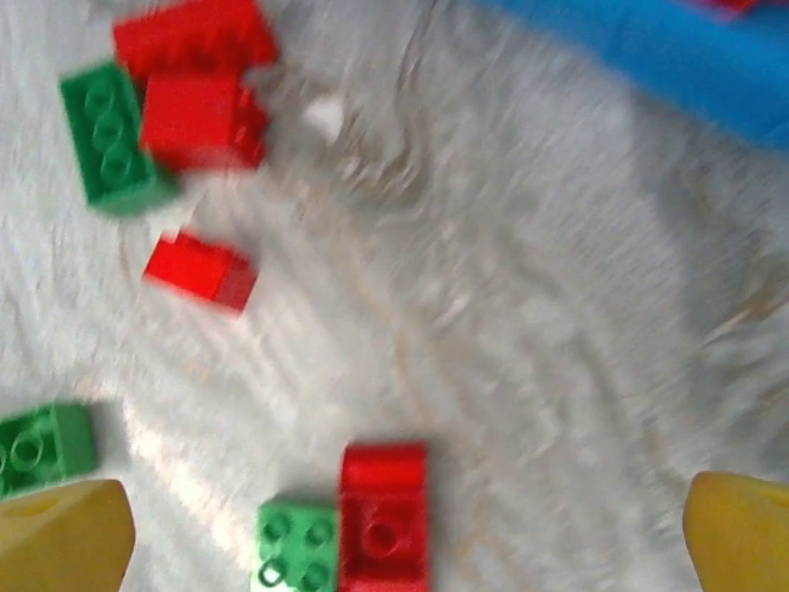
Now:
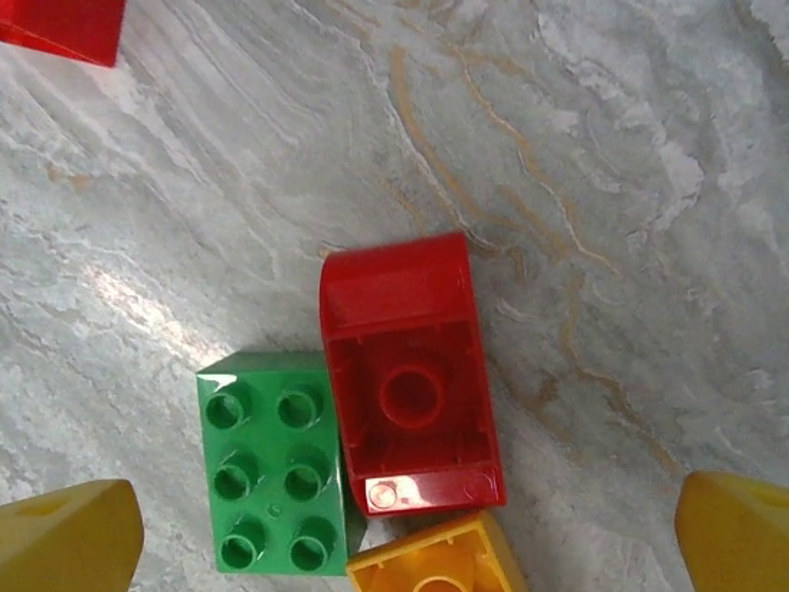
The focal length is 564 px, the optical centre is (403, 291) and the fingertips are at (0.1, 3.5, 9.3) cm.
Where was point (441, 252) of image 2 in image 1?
[410, 454]
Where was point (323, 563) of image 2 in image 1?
out of view
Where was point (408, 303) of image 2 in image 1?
[388, 481]
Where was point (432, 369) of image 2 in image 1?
[396, 523]
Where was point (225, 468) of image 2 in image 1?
[266, 567]
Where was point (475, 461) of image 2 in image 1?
[414, 582]
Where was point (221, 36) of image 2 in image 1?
[306, 309]
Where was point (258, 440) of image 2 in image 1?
[290, 552]
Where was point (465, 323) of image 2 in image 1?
[419, 498]
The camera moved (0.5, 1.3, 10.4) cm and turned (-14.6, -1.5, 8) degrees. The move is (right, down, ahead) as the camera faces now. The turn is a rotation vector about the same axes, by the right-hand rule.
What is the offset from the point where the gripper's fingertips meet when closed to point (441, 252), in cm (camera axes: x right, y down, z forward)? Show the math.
Match in image 1: (410, 454)
Lens distortion: small
With the camera's turn undone = (410, 454) rotated by (14.6, 1.5, -8) degrees = (436, 303)
Disparity in y = 303 − 252 = 51 px
Pixels from centre = 303 − 291 = 12 px
Depth = (focal length × move down − pixels from centre × move ahead) ÷ disparity = (564 × 1.3 − 12 × 10.4) ÷ 51 = (733.2 − 124.8) ÷ 51 = 608.4 ÷ 51 = 11.9 cm
Right of the camera = (x − centre x) × depth ÷ focal length = (441 − 403) × 11.9 ÷ 564 = 0.8 cm
Down from the camera = (y − centre y) × depth ÷ focal length = (252 − 291) × 11.9 ÷ 564 = -0.8 cm
From the fingertips = (right, down, depth) − fingertips = (0.8, -0.8, 11.9) − (0.1, 3.5, 9.3) = (0.7, -4.3, 2.6) cm
Between the fingers? no
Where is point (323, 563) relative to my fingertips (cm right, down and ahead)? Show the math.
Match in image 1: out of view, so can't triangulate
Depth by eye ≈ 12.2 cm
Right of the camera = (x − centre x) × depth ÷ focal length = (323 − 403) × 12.2 ÷ 564 = -1.7 cm
Down from the camera = (y − centre y) × depth ÷ focal length = (563 − 291) × 12.2 ÷ 564 = 5.9 cm
From the fingertips = (right, down, depth) − fingertips = (-1.7, 5.9, 12.2) − (0.1, 3.5, 9.3) = (-1.8, 2.4, 2.9) cm
Between the fingers? no
